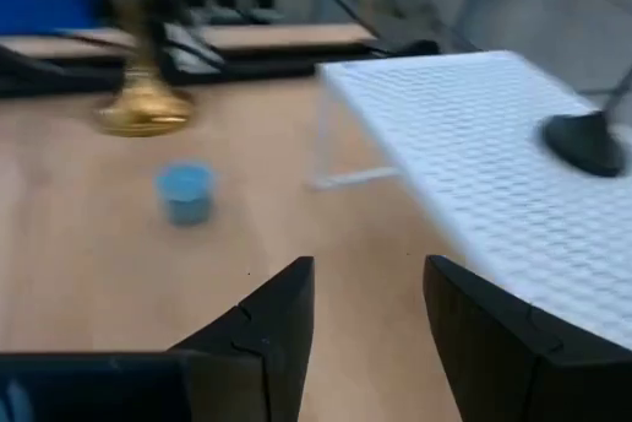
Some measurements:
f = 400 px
Please report the left/right offset of the blue cup from the gripper. [cm] Count right as positive.
Answer:
-14.2
What is the distance between the camera and the blue cup in cm?
Answer:
35.9
